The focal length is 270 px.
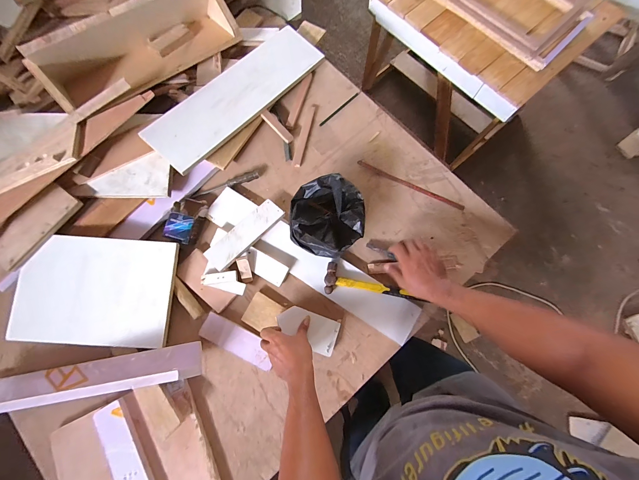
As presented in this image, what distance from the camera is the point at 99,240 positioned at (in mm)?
687

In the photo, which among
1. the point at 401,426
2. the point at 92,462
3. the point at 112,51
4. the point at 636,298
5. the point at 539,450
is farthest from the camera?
the point at 636,298

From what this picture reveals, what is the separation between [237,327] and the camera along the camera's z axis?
661mm

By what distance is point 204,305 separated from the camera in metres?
0.677

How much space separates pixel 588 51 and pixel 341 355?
2534 mm

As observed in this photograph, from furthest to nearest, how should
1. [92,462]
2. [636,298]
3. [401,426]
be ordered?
1. [636,298]
2. [92,462]
3. [401,426]

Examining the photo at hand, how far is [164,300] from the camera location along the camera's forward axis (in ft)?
2.172

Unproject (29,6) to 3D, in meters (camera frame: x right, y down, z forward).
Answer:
(-0.882, -0.711, 0.837)

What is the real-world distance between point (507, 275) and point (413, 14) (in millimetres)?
1435

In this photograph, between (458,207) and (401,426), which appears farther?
(458,207)

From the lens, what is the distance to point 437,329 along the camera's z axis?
1424 mm

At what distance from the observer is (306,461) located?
391 millimetres

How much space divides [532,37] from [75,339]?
172.0 cm

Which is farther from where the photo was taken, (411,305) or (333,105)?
(333,105)

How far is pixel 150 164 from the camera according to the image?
728 millimetres

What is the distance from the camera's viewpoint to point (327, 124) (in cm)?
82.5

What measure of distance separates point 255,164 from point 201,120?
177 millimetres

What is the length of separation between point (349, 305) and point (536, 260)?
133.6 centimetres

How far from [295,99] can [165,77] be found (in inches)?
13.89

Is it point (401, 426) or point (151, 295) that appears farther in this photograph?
point (151, 295)

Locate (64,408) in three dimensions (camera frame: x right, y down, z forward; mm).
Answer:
(-582, 384, 626)

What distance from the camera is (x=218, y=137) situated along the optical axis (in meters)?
0.747

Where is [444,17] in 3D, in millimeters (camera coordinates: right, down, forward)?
(496, -884, 1092)
